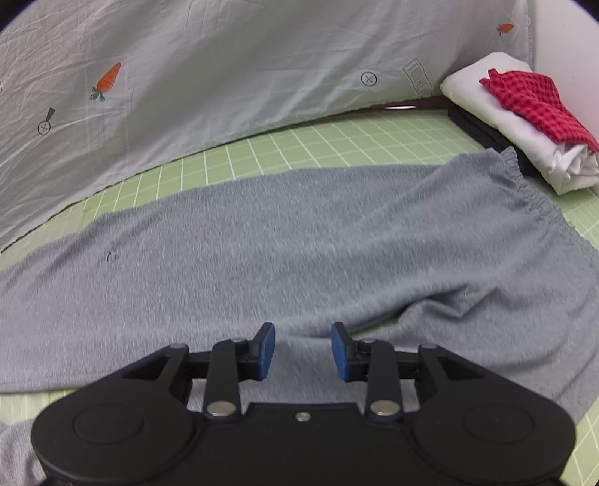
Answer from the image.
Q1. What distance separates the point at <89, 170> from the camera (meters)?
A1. 0.372 m

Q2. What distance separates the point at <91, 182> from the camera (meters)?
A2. 0.388 m

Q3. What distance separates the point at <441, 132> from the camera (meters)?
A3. 0.461 m

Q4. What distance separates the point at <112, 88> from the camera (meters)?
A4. 0.300 m

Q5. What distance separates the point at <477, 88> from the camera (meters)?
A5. 0.378 m

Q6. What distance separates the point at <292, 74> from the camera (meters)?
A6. 0.397 m

